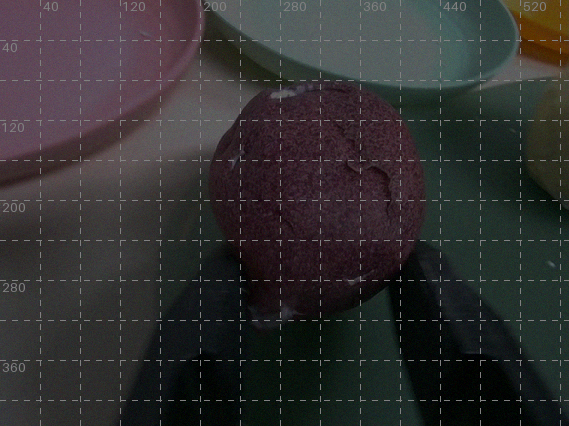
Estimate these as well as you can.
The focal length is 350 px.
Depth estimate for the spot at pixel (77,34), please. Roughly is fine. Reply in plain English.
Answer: Close to 7 in.
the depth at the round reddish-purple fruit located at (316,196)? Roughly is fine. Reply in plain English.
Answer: Somewhere near 3 in.
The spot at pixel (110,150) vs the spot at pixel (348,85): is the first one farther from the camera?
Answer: Yep
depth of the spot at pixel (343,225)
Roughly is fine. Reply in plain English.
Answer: The spot at pixel (343,225) sits about 3 in away.
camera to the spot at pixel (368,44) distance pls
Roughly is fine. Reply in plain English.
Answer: I'd estimate 9 in.
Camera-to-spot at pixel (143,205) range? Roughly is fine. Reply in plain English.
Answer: It's roughly 5 in from the lens.
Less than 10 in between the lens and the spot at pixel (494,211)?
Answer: Yep
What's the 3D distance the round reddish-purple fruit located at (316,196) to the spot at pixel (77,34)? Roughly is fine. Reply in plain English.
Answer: Around 7 in, point to point.
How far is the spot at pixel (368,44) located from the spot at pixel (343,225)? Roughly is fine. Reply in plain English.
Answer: It comes to 7 in.
